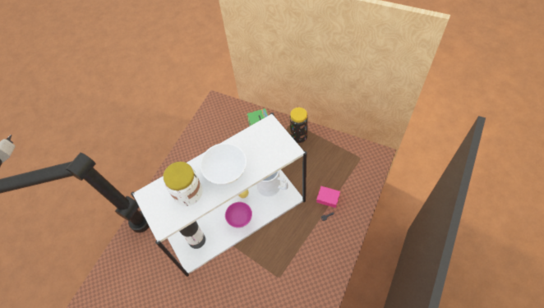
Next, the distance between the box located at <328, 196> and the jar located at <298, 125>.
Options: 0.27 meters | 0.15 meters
0.27 meters
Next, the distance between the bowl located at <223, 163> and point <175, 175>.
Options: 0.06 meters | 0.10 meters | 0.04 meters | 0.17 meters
0.17 meters
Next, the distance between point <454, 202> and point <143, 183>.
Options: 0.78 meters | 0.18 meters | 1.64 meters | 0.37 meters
1.64 meters
